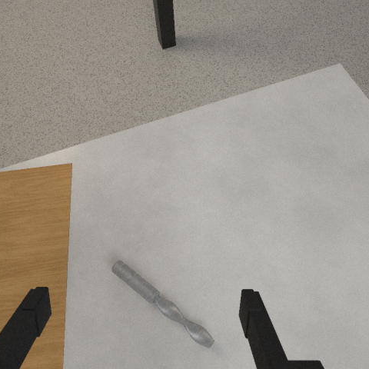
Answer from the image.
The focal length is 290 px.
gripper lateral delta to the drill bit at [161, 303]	4 mm right.
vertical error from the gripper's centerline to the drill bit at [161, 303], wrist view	61 mm down.
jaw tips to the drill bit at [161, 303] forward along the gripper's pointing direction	71 mm.
